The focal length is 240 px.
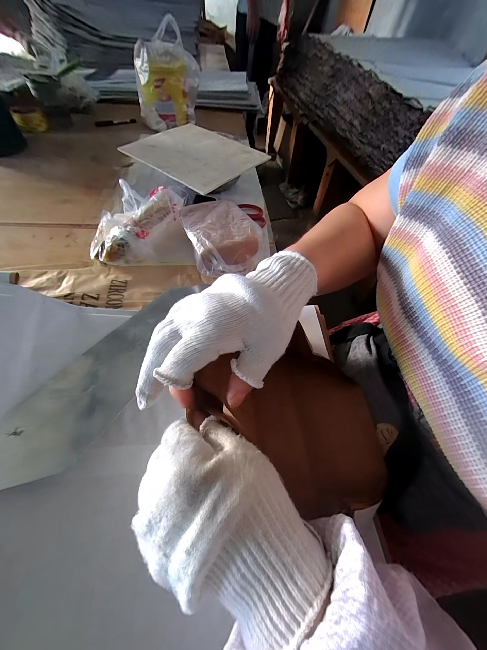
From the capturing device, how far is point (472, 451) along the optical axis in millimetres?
175

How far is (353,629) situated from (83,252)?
576 millimetres

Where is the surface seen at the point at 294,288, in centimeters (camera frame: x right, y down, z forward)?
(4.1, -2.9, 18.9)

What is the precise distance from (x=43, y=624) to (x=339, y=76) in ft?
6.09

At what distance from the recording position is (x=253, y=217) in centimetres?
56.3

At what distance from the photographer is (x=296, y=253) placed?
209 mm

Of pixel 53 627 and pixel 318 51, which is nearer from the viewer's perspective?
pixel 53 627

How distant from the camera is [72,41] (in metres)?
1.43

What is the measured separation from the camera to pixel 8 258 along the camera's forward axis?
44.2 cm

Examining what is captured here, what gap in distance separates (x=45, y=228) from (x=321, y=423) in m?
0.64

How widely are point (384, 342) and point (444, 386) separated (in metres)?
0.10

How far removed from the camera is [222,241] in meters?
0.42

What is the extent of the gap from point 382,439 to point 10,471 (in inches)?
14.23

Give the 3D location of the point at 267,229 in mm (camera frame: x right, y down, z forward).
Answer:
(54, -216, 542)

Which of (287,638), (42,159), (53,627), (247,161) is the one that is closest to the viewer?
(287,638)

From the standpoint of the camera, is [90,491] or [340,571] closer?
[340,571]

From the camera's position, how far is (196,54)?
166.2 centimetres

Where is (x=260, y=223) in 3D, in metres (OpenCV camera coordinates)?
(0.039, -0.235, 0.550)

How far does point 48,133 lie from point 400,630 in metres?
1.27

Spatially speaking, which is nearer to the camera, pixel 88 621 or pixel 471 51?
pixel 88 621

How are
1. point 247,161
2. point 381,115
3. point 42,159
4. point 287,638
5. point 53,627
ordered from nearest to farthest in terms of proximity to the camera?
point 287,638, point 53,627, point 247,161, point 42,159, point 381,115

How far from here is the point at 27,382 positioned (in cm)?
27.0

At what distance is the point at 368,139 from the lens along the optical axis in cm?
100.8
